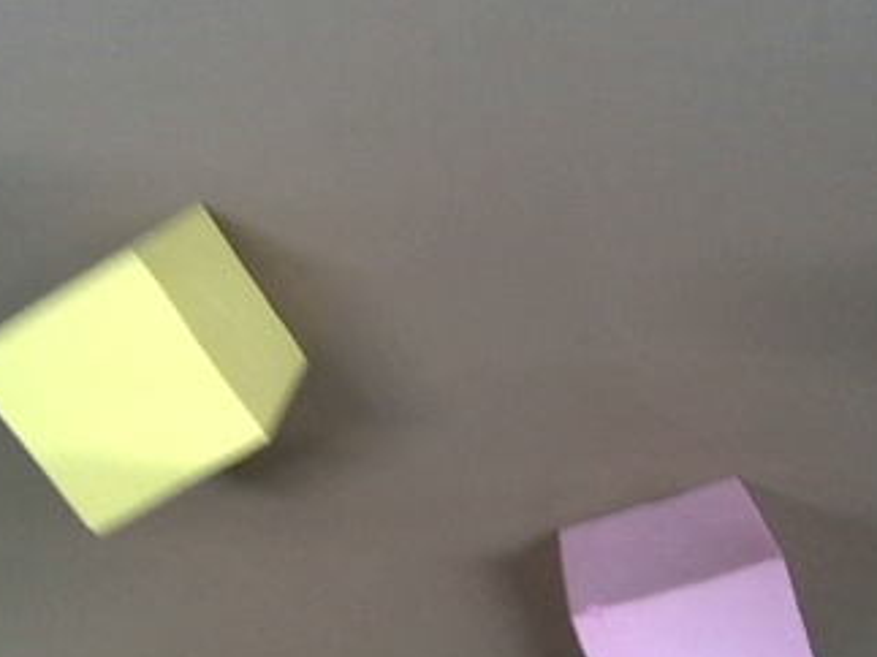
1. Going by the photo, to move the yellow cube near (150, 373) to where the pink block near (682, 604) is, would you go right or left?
right
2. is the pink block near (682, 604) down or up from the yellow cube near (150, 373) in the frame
down
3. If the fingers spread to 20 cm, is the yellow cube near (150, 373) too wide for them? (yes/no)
no
